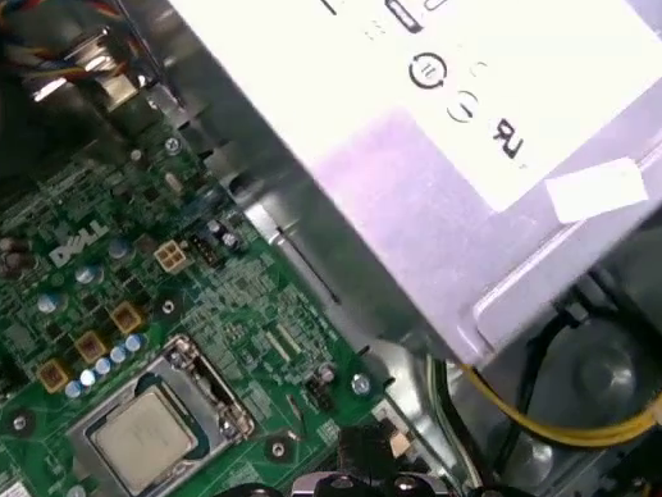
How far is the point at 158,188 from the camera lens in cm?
22.3

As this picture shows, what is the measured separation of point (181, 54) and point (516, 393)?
195mm

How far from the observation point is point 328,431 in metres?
0.211

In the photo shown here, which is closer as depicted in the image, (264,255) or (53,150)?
(53,150)

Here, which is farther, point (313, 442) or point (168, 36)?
point (313, 442)

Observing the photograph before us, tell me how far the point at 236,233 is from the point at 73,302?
75 mm

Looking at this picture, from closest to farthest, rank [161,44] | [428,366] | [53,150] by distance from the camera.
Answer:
[161,44] < [53,150] < [428,366]

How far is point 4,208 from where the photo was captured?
218mm

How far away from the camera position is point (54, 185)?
22.1cm

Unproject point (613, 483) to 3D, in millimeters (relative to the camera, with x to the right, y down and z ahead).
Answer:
(120, 99, 211)

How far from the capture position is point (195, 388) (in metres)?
0.209

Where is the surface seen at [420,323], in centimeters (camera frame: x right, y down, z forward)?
(1.5, 1.3, 8.5)

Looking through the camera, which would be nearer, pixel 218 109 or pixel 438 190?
pixel 438 190

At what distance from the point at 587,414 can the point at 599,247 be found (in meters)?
0.179

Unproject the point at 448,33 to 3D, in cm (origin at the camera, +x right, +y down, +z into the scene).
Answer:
(2.0, -3.6, 8.4)

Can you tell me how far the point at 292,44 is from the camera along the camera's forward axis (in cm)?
8.3

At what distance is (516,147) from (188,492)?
19.0 cm

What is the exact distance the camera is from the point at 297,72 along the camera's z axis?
8.3cm

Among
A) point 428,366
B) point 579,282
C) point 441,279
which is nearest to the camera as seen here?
point 441,279

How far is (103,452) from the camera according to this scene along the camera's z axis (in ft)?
0.663

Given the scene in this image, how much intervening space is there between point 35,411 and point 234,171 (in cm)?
13.1

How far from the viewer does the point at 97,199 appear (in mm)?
222

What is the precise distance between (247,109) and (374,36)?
2.5cm
